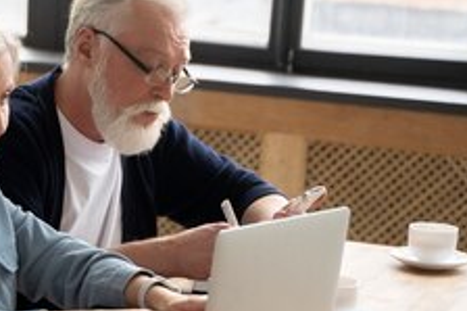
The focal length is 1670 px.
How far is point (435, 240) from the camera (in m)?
2.617
